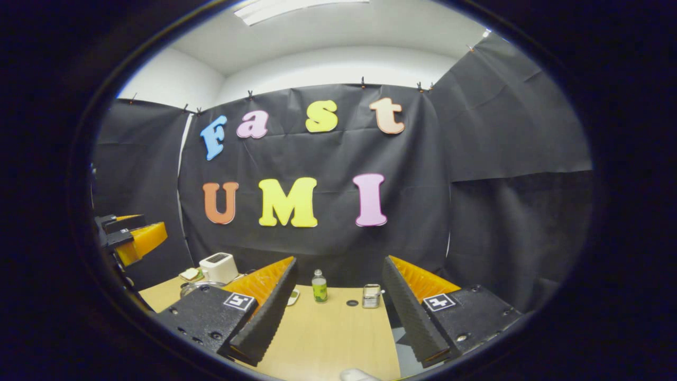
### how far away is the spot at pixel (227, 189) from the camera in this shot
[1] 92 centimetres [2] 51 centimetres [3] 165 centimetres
[1] 92 centimetres

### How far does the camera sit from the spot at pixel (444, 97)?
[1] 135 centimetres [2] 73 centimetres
[2] 73 centimetres

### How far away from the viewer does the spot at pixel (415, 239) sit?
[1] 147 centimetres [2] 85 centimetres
[2] 85 centimetres

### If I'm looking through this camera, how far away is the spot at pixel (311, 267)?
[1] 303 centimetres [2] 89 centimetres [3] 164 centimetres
[2] 89 centimetres

